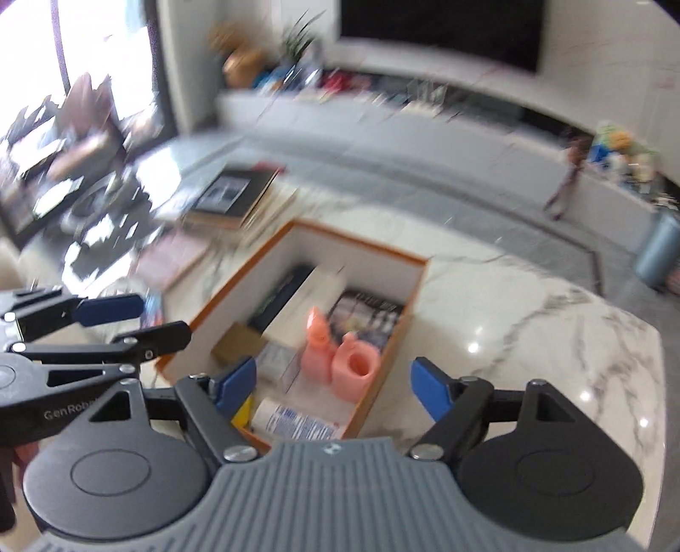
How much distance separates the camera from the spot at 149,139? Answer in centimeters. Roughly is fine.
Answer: 207 centimeters.
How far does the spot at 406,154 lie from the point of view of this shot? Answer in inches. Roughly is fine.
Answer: 68 inches.
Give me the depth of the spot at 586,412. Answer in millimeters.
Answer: 348 millimeters.
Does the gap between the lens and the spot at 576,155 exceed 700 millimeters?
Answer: Yep.
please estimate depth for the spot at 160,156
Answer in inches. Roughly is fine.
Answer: 80 inches.
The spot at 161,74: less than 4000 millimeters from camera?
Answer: Yep.
